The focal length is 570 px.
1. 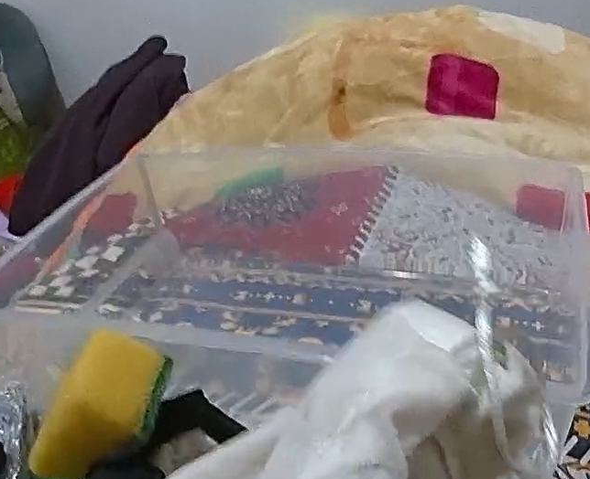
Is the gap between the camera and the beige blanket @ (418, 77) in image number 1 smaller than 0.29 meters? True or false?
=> False.
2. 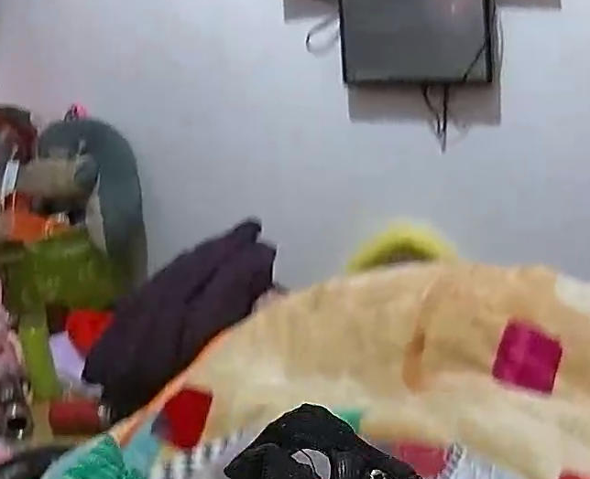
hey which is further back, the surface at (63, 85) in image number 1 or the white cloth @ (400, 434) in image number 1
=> The surface at (63, 85) in image number 1.
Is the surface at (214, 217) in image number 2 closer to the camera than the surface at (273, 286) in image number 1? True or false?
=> False.
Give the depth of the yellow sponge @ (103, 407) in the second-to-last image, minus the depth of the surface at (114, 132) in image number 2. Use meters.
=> -1.694 meters.
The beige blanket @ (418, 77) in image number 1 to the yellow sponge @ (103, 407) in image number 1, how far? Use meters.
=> Around 0.597 meters.
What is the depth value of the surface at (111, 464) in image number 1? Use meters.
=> Around 0.169 meters.
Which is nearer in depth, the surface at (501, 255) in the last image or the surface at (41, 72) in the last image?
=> The surface at (501, 255) in the last image.
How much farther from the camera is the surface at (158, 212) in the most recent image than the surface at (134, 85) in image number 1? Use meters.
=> 1.002 meters.
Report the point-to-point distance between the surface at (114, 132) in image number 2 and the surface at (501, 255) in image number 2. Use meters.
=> Around 1.293 meters.
